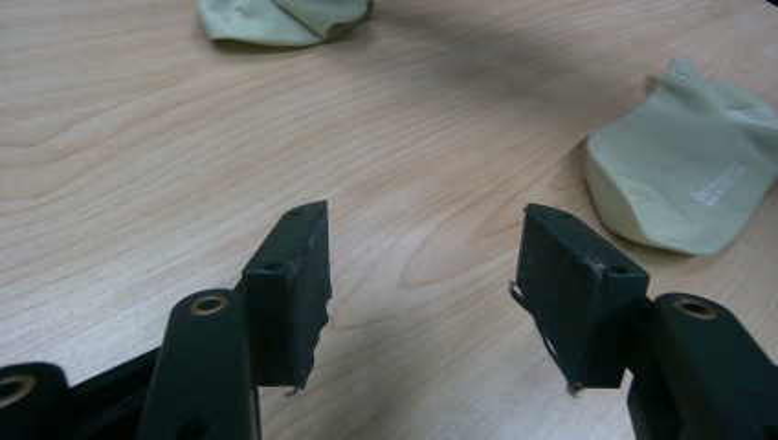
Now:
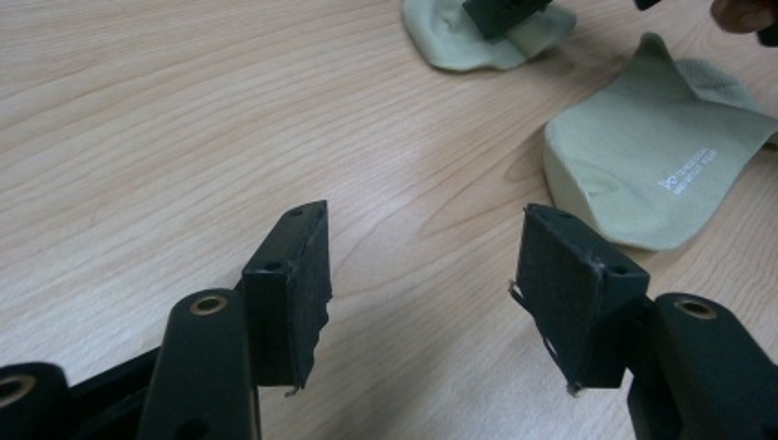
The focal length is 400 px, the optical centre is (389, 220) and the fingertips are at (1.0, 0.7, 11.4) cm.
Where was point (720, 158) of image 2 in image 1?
[749, 174]
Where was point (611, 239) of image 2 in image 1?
[654, 243]
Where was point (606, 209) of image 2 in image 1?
[646, 217]
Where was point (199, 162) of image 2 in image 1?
[279, 166]
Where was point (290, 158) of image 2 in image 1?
[360, 164]
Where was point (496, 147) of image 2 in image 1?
[542, 158]
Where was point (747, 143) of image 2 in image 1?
[775, 161]
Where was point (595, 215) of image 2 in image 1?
[639, 221]
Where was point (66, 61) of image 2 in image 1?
[164, 75]
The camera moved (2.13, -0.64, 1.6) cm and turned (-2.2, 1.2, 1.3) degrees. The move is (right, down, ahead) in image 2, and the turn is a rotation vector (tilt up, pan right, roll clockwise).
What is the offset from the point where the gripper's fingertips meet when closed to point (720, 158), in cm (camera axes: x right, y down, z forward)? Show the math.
Match in image 1: (749, 174)
Lens distortion: small
Without the rotation = (749, 174) rotated by (2.2, -1.2, -1.3) degrees = (735, 151)
Parallax in x = 735 - 720 = 15 px
Pixels from centre = 735 - 389 = 346 px
Depth = (focal length × move right - pixels from centre × move ahead) / parallax = (400 × 2.13 - 346 × 1.6) / 15 = (852 - 553.6) / 15 = 298.4 / 15 = 19.9 cm
Right of the camera ≈ 16.7 cm
Down from the camera ≈ -3.1 cm
From the fingertips = (right, down, depth) - fingertips = (16.7, -3.1, 19.9) - (1.0, 0.7, 11.4) = (15.7, -3.8, 8.5) cm
Would the fingertips close on that exact spot? no
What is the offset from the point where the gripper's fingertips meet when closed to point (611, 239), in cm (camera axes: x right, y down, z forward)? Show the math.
Match in image 1: (654, 243)
Lens distortion: small
Without the rotation = (654, 243) rotated by (2.2, -1.2, -1.3) degrees = (642, 222)
Parallax in x = 642 - 611 = 31 px
Pixels from centre = 642 - 389 = 253 px
Depth = (focal length × move right - pixels from centre × move ahead) / parallax = (400 × 2.13 - 253 × 1.6) / 31 = (852 - 404.8) / 31 = 447.2 / 31 = 14.4 cm
Right of the camera = (x - centre x) × depth / focal length = (611 - 389) × 14.4 / 400 = 8.0 cm
Down from the camera = (y - centre y) × depth / focal length = (239 - 220) × 14.4 / 400 = 0.7 cm
From the fingertips = (right, down, depth) - fingertips = (8.0, 0.7, 14.4) - (1.0, 0.7, 11.4) = (7.0, 0.0, 3.0) cm
Would the fingertips close on that exact spot? no
